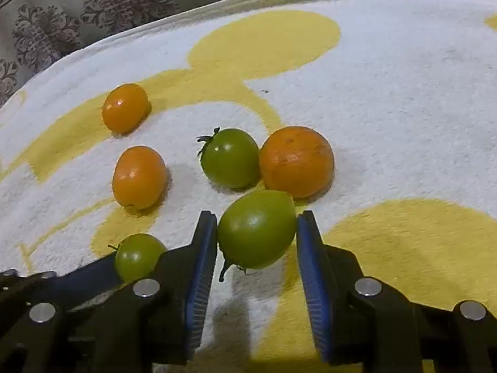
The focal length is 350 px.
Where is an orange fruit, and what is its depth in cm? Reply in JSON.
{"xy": [296, 156], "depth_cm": 17.3}
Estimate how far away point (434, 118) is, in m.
0.19
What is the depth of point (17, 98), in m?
0.43
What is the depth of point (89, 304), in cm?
15.4
